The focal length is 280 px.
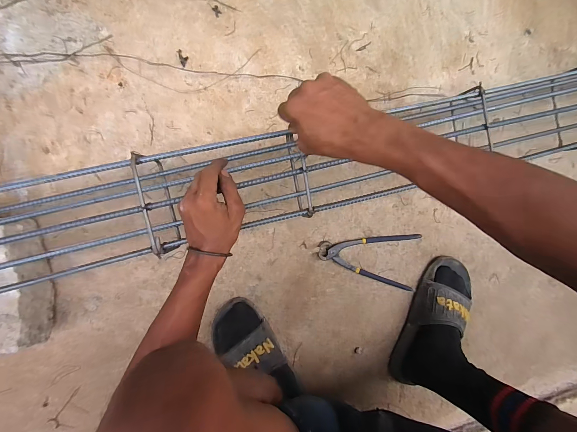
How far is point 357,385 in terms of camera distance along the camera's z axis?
22.60 inches

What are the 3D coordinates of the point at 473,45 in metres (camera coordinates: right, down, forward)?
(0.378, -0.350, 0.569)

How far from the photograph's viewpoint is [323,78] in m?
0.284

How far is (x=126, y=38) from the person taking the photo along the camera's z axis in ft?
1.592

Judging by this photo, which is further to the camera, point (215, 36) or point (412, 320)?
point (412, 320)

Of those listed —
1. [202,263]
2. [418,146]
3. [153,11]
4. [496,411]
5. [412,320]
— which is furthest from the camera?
[412,320]

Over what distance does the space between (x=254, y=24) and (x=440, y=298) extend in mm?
621

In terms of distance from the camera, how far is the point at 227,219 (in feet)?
1.139

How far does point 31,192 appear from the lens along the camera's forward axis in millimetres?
479

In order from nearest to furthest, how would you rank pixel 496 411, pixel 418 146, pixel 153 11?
pixel 418 146 < pixel 496 411 < pixel 153 11

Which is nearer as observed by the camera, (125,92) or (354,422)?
(354,422)

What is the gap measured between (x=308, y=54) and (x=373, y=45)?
0.429 feet

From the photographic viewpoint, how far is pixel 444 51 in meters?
0.564

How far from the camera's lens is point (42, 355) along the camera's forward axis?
49.5 cm

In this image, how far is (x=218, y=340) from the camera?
502 millimetres

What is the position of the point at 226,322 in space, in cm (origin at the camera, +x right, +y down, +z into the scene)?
(-11.2, 19.2, 50.2)

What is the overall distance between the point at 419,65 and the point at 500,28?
195 mm

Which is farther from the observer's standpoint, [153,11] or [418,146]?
[153,11]

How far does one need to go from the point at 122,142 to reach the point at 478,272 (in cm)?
75.5

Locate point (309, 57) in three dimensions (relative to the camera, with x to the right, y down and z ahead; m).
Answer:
(0.039, -0.301, 0.528)

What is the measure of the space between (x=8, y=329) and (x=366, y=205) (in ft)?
2.031

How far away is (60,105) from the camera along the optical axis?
478mm

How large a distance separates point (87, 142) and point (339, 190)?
46.2 cm
